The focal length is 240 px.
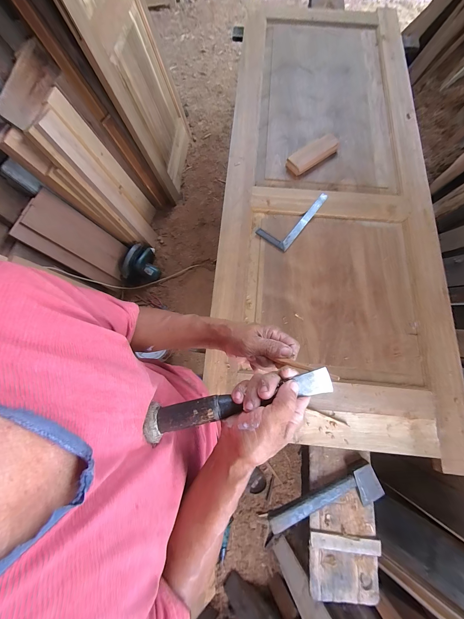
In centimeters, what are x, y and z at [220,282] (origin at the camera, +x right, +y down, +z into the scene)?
(-4.2, -9.6, 82.6)

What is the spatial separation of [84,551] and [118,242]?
1.555 m

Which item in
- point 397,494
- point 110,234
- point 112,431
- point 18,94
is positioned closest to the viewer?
point 112,431

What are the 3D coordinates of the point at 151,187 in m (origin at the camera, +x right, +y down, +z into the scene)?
(-0.555, -0.832, 1.622)

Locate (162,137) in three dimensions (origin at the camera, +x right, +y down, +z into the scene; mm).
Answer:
(-451, -1117, 1536)

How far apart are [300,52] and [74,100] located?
3.674 ft

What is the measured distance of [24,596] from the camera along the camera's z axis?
0.142 metres

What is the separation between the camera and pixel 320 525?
0.680 metres

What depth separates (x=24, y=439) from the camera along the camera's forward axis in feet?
0.566

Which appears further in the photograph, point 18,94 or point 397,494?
point 18,94

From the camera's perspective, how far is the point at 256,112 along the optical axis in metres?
1.076

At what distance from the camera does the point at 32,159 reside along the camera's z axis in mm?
1039

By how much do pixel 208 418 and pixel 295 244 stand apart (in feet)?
2.407

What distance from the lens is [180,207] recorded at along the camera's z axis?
1.764 m

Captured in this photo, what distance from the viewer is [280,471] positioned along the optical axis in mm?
1220

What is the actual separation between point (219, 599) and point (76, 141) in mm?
2183

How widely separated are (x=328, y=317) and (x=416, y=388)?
1.076ft

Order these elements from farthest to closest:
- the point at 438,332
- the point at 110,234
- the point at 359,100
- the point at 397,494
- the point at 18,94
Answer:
the point at 110,234
the point at 359,100
the point at 18,94
the point at 397,494
the point at 438,332

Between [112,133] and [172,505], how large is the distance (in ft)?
5.563

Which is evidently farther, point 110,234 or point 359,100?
point 110,234

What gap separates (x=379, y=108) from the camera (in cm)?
110.2

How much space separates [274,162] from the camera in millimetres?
995
